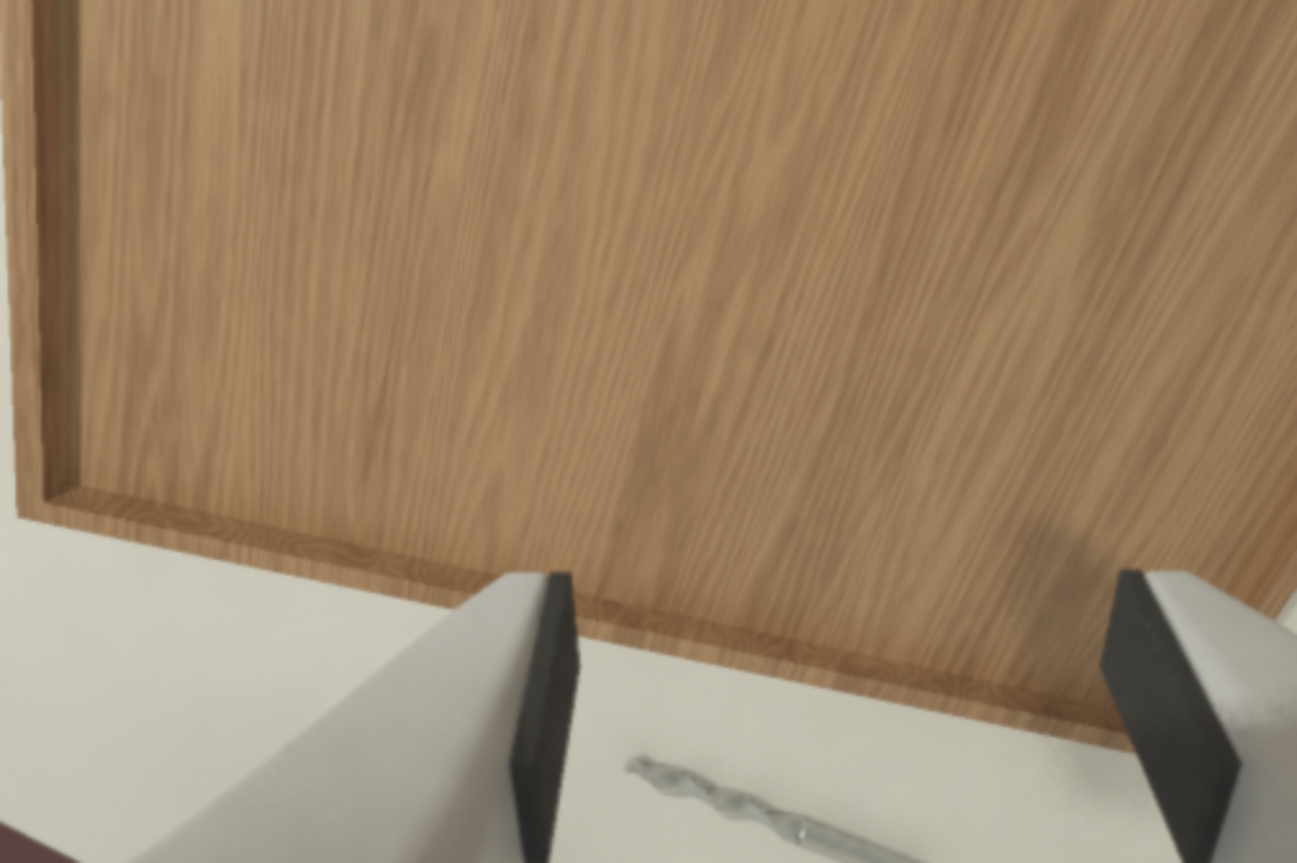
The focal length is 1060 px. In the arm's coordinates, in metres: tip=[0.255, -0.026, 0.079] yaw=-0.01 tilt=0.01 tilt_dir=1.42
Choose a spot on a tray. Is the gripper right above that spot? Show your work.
Tray: at (810, 139)
Going straight down, the gripper lands at: (783, 218)
Error right in the picture: about 0.005 m
Error up in the picture: about 0.017 m
Picture right, in the arm's axes = (cos(yaw), sin(yaw)) = (cos(-0.01), sin(-0.01)) = (1.000, -0.010)
Picture up, in the arm's axes = (-sin(yaw), cos(yaw)) = (0.010, 1.000)
Move = error right * picture right + error up * picture up = 0.005 * (1.000, -0.010) + 0.017 * (0.010, 1.000) = (0.005, 0.017) m
New position = tip + move = (0.255, -0.026) + (0.005, 0.017) = (0.260, -0.009) m
Distance to move = sqrt(0.005^2 + 0.017^2) = 0.018 m
Lined up (within 0.02 m)? 0.018 < 0.02, so yes
